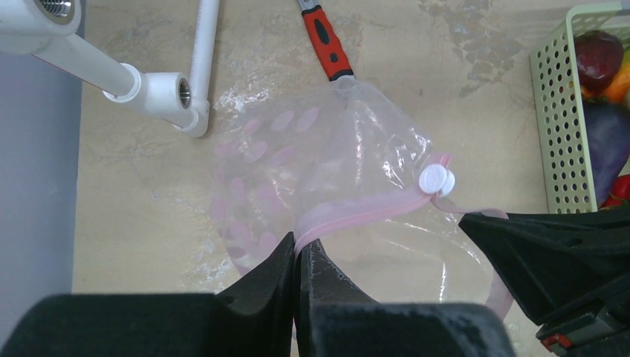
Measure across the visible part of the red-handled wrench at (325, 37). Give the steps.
Physical size ~ 3.3 cm
Endpoints: (312, 44), (335, 34)
Size in pixels = sqrt((335 - 312)**2 + (44 - 34)**2) = 25 px
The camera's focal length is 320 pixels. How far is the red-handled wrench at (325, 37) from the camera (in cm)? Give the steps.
Distance from the camera = focal length * physical size / size in pixels = 320 * 3.3 / 25 = 42.2 cm
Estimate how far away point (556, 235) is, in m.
0.182
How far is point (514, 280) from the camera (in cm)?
21.3
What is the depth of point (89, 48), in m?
0.211
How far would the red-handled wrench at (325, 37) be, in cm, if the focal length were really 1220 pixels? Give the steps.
Distance from the camera = focal length * physical size / size in pixels = 1220 * 3.3 / 25 = 161.0 cm
